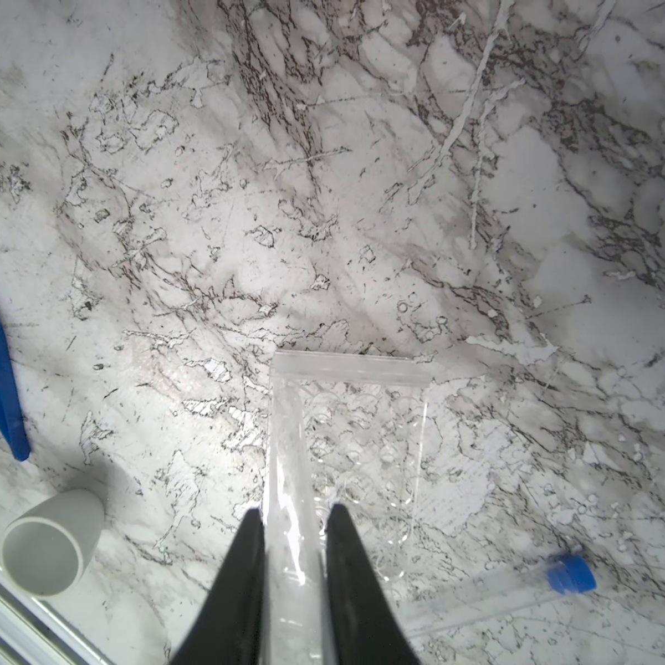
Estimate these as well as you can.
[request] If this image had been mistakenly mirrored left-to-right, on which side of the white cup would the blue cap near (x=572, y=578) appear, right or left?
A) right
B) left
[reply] B) left
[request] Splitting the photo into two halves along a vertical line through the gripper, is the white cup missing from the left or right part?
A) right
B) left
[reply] A) right
